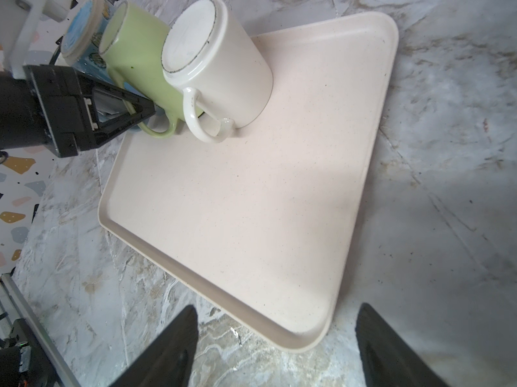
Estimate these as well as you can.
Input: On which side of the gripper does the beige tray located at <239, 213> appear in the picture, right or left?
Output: Left.
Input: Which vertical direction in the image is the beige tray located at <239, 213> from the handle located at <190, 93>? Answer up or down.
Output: Down.
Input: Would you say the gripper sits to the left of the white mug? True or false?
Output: False.
